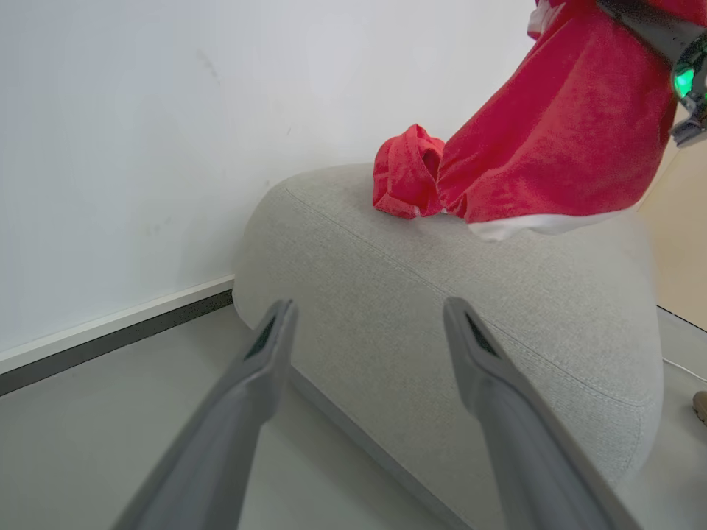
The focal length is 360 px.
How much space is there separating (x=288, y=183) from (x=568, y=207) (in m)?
0.363

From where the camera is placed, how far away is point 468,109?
3.735 feet

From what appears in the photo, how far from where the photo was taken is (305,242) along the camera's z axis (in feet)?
1.499

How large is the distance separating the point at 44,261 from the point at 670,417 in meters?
1.292

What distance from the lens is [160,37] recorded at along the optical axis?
421 mm

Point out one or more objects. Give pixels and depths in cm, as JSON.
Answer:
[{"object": "seat", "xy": [538, 306], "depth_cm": 37.4}, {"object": "green light", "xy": [686, 73], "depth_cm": 22.1}, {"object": "red garment", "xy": [552, 148], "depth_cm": 26.1}]

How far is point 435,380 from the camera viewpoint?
0.374 metres

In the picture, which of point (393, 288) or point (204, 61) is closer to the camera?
point (393, 288)

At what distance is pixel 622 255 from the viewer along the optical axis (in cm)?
53.5

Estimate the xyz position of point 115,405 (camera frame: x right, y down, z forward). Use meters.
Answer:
(-0.342, 0.203, 0.506)

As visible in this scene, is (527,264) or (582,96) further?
(527,264)

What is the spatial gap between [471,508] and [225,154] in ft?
1.927

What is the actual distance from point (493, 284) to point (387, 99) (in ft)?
1.877

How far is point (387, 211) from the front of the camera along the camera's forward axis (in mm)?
453

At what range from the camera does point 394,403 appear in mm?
413

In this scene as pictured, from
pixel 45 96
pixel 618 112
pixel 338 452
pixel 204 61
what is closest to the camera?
pixel 618 112

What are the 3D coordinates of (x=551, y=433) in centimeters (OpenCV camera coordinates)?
(3.5, 2.9, 6.0)

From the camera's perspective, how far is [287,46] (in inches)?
21.82
